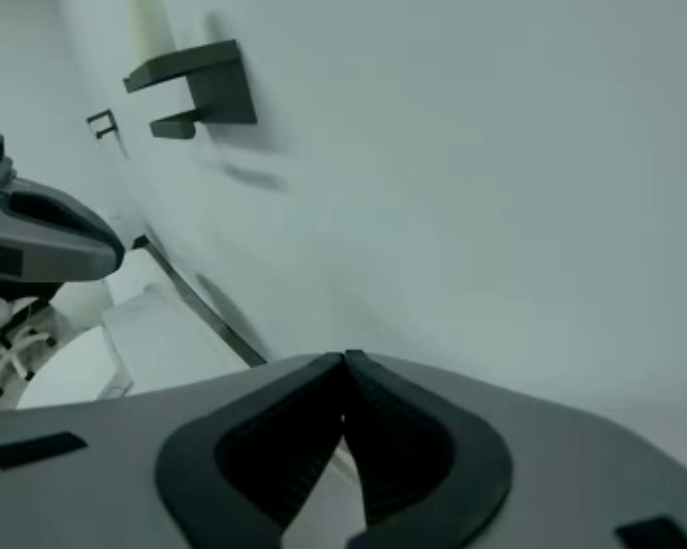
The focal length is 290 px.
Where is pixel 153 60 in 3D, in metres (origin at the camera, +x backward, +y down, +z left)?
(-0.193, -0.184, 0.176)

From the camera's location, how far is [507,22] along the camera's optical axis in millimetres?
105

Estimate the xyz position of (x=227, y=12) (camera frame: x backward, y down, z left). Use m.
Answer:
(-0.217, -0.265, 0.125)

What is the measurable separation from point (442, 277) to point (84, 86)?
2173 mm

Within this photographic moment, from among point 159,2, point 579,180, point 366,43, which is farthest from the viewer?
point 159,2

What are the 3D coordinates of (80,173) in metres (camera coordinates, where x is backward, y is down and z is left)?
(-1.576, -0.620, 1.868)

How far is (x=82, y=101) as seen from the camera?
137.2cm

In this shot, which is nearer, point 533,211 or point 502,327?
point 533,211

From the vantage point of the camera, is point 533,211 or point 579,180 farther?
point 533,211

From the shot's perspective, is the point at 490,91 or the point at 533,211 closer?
the point at 490,91

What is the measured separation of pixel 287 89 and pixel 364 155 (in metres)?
0.103

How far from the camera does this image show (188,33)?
27.7cm

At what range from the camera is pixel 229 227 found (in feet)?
1.818

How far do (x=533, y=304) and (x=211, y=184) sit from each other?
52.5cm

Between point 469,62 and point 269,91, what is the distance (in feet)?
0.662

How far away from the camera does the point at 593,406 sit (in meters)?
0.230

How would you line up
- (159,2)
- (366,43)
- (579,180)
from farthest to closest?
(159,2)
(366,43)
(579,180)

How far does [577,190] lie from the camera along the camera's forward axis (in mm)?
140

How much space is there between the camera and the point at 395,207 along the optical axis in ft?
0.802

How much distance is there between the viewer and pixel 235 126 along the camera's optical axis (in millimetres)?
332

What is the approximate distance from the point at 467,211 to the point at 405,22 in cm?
13.8

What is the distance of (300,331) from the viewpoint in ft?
2.056

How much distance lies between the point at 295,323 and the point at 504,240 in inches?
19.49
